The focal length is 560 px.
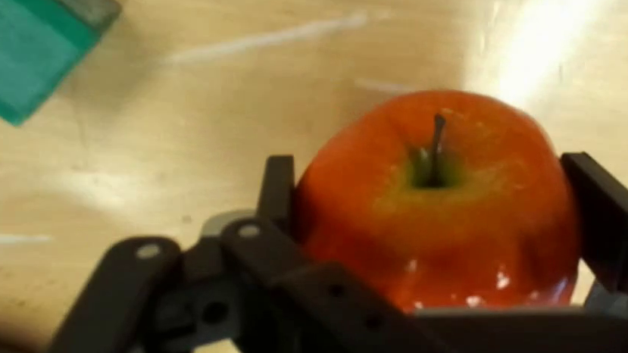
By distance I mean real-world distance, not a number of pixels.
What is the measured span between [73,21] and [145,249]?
7.1 cm

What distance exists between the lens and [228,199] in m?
0.21

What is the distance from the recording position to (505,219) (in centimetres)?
12.3

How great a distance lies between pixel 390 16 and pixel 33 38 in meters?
0.10

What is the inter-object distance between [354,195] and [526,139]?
45mm

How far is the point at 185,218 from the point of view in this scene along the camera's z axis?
21.1cm

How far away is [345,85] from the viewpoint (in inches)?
7.40

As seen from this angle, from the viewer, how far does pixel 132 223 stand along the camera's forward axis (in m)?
0.21

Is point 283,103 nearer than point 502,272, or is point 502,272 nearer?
point 502,272

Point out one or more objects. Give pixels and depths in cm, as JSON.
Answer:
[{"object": "apple", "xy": [432, 240], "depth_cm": 12.2}]

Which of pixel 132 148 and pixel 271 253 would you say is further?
pixel 132 148

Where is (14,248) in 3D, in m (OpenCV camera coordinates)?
(-0.110, 0.026, 0.212)

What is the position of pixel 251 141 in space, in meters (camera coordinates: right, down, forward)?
(-0.022, -0.012, 0.197)

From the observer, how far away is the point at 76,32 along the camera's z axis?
0.15m

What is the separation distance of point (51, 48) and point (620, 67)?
0.596ft

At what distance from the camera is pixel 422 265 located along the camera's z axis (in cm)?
12.2

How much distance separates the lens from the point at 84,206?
0.20 m

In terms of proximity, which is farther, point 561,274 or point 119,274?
point 561,274
